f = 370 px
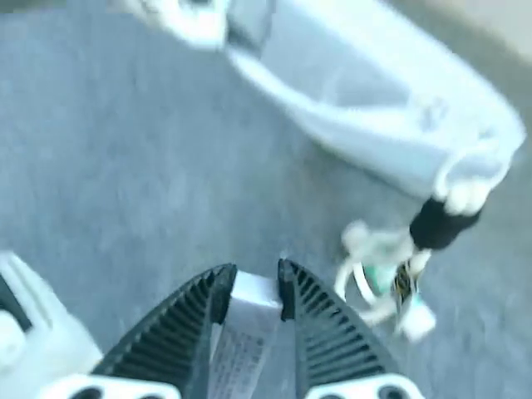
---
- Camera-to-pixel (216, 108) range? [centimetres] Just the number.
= 38.2
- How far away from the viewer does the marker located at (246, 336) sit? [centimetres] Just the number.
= 11.8
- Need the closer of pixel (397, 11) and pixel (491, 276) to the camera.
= pixel (491, 276)
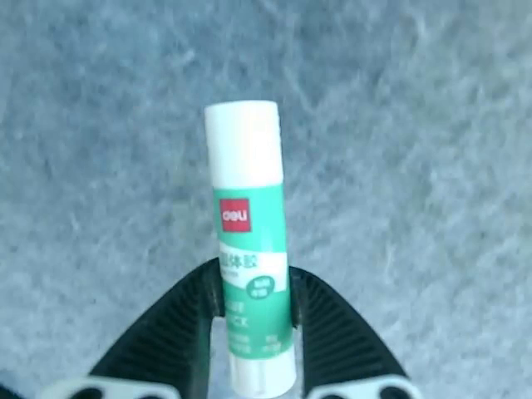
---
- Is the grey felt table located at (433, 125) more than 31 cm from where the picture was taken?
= No
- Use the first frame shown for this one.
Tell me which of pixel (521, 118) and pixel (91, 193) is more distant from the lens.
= pixel (521, 118)
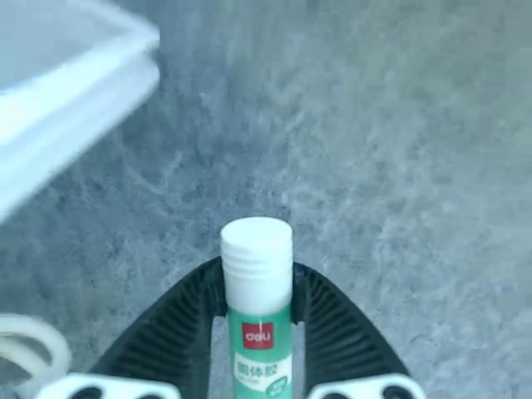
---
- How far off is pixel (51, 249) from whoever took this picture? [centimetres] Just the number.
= 17.8
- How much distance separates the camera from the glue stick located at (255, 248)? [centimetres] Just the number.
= 10.9
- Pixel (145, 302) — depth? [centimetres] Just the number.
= 17.8
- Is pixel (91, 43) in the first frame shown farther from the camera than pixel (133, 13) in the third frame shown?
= Yes
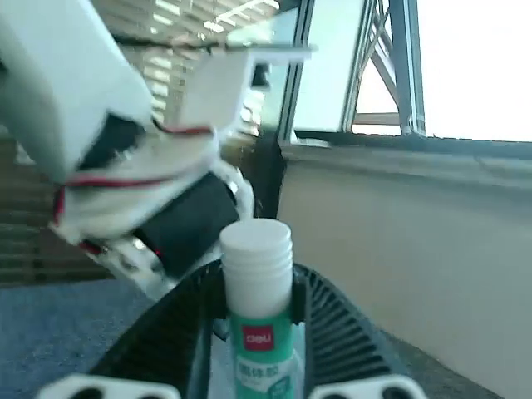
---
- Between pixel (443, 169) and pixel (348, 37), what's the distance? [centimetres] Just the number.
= 35.7
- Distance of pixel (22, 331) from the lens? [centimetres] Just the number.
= 42.1
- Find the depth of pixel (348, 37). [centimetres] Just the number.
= 70.2
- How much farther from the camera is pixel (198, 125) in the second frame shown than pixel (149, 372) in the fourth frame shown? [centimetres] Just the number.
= 6.9
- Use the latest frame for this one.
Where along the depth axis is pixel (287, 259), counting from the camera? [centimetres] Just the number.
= 11.2
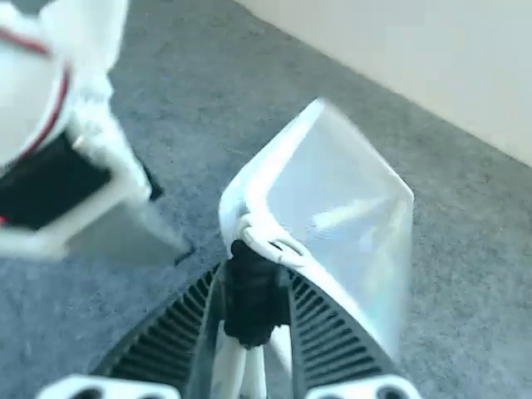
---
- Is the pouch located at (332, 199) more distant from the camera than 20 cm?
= Yes
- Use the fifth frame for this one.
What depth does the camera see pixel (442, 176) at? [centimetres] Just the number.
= 39.8
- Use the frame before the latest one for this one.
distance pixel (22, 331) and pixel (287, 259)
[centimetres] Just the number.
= 44.3
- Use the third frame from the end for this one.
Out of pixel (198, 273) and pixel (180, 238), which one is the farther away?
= pixel (180, 238)
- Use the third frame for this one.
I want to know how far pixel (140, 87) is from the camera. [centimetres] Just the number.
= 16.8
